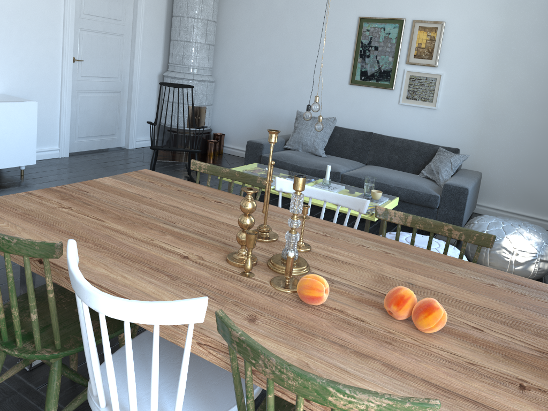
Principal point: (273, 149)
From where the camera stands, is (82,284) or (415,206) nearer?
(82,284)

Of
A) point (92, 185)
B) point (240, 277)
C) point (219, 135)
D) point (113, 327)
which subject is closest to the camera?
point (240, 277)

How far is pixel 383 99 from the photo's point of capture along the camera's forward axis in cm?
563

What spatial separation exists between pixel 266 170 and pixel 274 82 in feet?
19.1

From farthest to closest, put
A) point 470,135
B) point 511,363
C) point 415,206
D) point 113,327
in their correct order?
point 470,135, point 415,206, point 113,327, point 511,363

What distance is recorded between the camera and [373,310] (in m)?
1.32

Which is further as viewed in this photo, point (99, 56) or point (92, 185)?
point (99, 56)

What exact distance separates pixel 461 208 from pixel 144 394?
3.57 metres

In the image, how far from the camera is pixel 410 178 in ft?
15.5

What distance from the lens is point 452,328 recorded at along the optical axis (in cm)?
127

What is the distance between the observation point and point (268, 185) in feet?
5.64

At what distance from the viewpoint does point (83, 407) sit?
5.84 feet

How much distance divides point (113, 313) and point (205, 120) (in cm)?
606

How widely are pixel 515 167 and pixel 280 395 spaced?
4748mm

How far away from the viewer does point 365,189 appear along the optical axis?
381 centimetres

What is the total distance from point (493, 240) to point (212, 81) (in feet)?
17.2

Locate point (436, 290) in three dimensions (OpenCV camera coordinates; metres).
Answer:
(0.52, 0.45, 1.49)

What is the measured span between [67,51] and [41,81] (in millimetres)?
441

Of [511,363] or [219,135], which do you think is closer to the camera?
[511,363]

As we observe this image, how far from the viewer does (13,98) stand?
8578mm

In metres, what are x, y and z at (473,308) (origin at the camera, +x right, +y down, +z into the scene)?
(0.59, 0.47, 1.40)

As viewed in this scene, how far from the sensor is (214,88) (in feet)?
22.5

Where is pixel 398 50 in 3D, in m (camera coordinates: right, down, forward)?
(1.45, -1.15, 5.47)
